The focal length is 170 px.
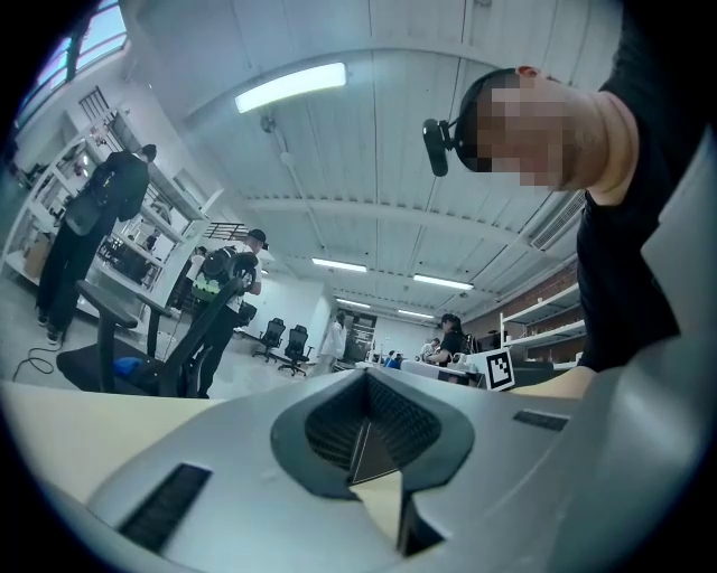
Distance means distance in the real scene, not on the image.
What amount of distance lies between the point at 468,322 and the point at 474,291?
1.520 m

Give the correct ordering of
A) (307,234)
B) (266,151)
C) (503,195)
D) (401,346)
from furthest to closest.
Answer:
(401,346)
(307,234)
(266,151)
(503,195)

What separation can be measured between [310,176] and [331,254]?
2029mm

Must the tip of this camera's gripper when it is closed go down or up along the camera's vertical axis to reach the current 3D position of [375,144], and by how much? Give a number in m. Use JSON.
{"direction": "up", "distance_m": 1.579}

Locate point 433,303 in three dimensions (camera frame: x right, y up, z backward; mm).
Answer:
(2087, -570, -4673)

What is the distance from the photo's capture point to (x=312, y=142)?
1622 millimetres

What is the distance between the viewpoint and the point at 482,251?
8.406ft

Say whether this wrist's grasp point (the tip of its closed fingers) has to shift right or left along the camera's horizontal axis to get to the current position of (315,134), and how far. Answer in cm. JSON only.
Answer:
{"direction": "left", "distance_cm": 52.9}

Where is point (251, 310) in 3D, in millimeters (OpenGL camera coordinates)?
(-3433, -829, -4747)

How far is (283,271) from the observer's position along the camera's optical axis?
4815 millimetres

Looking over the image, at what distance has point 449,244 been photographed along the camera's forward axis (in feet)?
8.772

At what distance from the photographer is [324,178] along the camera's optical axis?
2.095 m

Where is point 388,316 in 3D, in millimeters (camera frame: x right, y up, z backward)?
(790, -929, -4826)

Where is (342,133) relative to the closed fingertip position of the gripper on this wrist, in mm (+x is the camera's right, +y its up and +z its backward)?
(-212, 1700, -1370)

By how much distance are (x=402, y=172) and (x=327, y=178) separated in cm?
101.0

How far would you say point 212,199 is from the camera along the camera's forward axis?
85.15 inches

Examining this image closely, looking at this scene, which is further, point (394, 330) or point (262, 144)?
point (394, 330)

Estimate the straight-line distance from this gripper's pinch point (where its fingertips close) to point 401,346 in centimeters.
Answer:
487.3

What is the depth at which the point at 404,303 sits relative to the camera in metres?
4.743

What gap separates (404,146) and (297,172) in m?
1.492

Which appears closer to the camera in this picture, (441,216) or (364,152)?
(364,152)

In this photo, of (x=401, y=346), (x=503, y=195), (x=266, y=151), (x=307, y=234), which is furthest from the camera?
(x=401, y=346)

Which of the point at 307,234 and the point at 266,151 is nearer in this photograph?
the point at 266,151

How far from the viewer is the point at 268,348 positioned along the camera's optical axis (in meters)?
3.993

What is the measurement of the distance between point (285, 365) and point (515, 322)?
190.44 inches

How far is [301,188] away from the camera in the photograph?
7.605 feet

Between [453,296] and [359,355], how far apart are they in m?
3.036
